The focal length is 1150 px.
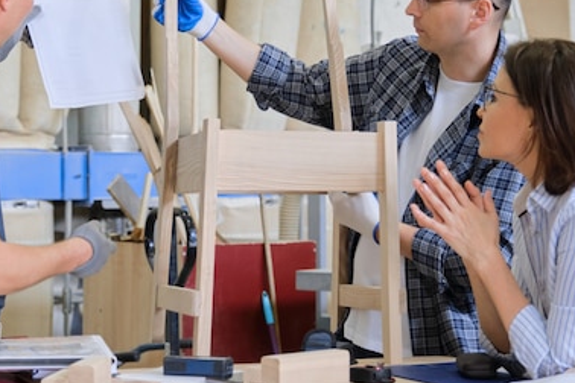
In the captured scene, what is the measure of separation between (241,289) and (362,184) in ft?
8.46

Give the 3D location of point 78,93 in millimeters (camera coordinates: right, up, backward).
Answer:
(-447, 210, -2452)

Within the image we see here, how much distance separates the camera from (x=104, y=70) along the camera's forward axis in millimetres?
2474

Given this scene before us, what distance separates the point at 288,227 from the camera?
5.36m

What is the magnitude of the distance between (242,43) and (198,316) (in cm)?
79

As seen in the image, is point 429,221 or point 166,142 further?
point 166,142

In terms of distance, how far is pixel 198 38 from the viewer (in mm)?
2692

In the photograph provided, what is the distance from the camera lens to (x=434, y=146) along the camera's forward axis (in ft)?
8.36

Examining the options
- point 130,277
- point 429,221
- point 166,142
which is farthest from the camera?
point 130,277

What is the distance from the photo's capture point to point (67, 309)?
206 inches

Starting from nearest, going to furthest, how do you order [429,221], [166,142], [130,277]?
[429,221] → [166,142] → [130,277]

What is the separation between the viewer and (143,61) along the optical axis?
565 cm

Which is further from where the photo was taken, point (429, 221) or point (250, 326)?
point (250, 326)

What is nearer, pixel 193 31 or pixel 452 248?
pixel 452 248

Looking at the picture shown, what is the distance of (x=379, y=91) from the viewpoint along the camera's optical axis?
2.69 metres

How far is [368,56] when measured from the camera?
278 centimetres

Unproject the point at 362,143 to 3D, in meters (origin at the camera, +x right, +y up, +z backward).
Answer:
(0.15, 0.10, -2.32)

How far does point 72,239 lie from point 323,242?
2.71 meters

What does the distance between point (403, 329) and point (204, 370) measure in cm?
78

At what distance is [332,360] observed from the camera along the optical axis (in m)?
1.80

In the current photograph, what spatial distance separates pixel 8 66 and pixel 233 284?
1324 mm

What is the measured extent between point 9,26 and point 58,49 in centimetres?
40

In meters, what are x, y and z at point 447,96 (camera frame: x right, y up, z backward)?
(0.36, 0.22, -2.63)
